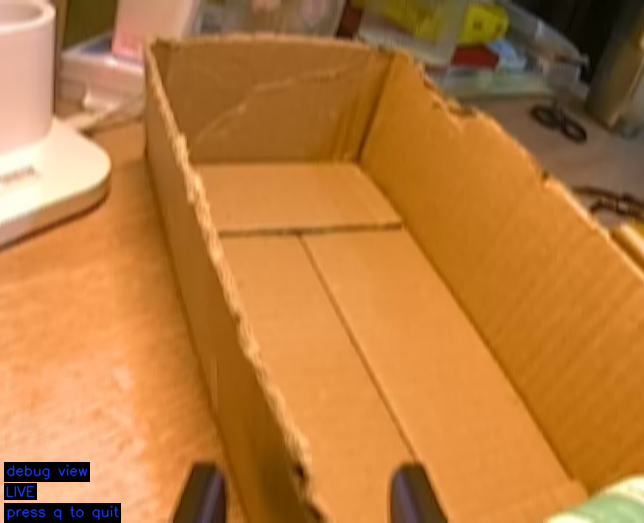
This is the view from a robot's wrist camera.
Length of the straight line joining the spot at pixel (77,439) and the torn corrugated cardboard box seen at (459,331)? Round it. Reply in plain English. Approximately 15 cm.
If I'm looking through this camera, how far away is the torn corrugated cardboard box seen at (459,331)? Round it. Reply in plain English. Depth: 23 cm.
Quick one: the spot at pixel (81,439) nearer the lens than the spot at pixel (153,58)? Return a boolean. true
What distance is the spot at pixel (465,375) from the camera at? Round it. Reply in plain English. Depth: 21 cm.
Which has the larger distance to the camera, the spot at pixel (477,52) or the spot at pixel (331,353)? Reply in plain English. Looks like the spot at pixel (477,52).
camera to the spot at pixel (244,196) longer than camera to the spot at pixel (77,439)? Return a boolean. true
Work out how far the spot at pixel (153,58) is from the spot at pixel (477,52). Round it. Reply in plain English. approx 39 cm
